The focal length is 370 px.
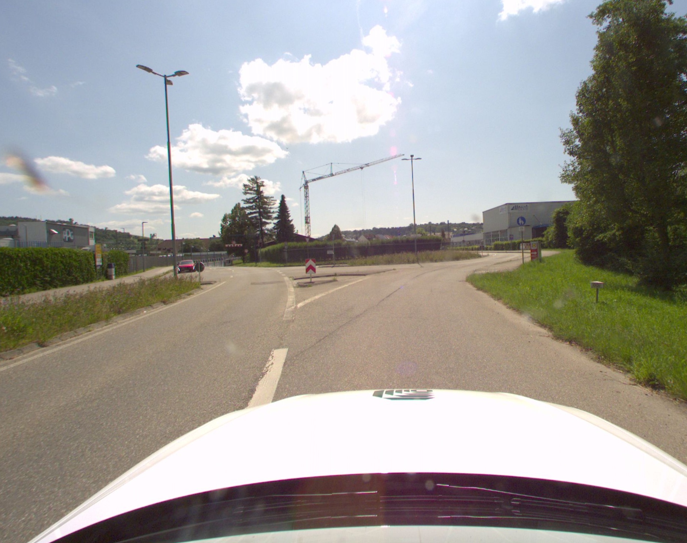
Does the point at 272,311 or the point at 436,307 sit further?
the point at 272,311

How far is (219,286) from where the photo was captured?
21.4 m

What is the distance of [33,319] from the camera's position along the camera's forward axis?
7.86 m

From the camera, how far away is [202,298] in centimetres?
1529

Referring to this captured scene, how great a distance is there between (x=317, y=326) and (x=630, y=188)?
437 inches

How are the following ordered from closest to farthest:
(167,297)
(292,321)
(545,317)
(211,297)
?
(545,317)
(292,321)
(167,297)
(211,297)

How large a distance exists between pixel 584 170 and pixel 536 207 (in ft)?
202

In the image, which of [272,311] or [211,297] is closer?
[272,311]

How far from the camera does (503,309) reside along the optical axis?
877 cm

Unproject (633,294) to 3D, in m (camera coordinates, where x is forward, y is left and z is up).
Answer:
(9.14, -8.06, -0.67)

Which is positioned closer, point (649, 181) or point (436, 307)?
point (436, 307)

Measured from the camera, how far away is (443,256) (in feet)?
115

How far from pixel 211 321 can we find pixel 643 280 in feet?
47.2

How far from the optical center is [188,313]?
11.0 metres

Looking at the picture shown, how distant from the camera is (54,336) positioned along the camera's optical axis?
7.70 meters

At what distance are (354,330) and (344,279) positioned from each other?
45.8 feet

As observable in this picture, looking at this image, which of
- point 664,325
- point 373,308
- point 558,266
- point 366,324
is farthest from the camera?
point 558,266

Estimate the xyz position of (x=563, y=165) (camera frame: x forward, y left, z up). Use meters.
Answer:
(13.70, -9.08, 4.30)

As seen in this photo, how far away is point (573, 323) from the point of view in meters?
5.87

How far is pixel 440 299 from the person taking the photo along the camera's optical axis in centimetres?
1129

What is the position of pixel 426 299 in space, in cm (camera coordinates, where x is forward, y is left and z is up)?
(1123, -263, -87)

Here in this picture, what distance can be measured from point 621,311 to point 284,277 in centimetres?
2112

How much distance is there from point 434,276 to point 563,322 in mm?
14350
